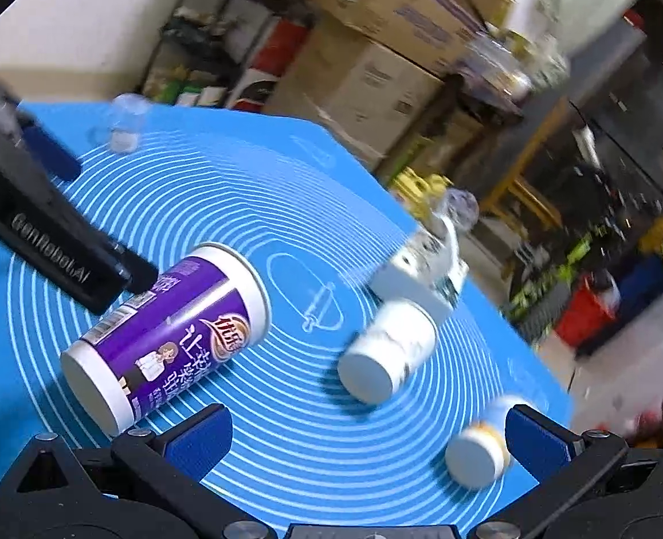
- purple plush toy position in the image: Not in the image.
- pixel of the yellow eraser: Not in view.
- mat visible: Yes.
